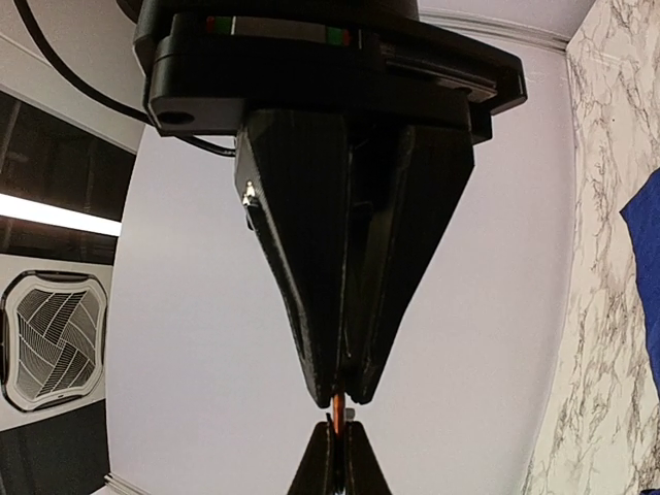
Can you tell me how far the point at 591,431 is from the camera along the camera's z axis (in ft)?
1.118

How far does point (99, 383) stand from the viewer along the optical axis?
71.29 inches

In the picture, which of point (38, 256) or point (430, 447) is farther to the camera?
point (38, 256)

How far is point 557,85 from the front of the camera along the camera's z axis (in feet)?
1.852

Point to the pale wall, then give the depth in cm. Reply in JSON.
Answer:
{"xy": [207, 309], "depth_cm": 65.0}

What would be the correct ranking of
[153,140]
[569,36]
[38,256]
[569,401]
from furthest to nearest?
[38,256]
[153,140]
[569,36]
[569,401]

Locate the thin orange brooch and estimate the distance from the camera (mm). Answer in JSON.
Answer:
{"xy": [338, 413], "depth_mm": 88}

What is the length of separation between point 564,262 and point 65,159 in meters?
2.427

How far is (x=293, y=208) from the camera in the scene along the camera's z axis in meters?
0.066

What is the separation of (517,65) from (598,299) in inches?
18.93

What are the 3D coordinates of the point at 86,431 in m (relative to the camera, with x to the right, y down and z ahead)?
(-1.633, 1.153, 1.655)

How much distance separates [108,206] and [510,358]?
8.209 feet

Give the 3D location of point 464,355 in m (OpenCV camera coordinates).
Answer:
(0.224, 0.177, 0.566)

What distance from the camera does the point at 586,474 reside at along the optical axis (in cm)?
31.5

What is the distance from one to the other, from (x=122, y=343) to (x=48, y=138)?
66.13 inches

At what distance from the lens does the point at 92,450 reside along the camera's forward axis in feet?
5.521

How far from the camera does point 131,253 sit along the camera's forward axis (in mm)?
692

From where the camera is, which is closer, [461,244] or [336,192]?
[336,192]

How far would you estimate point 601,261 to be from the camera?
16.24 inches
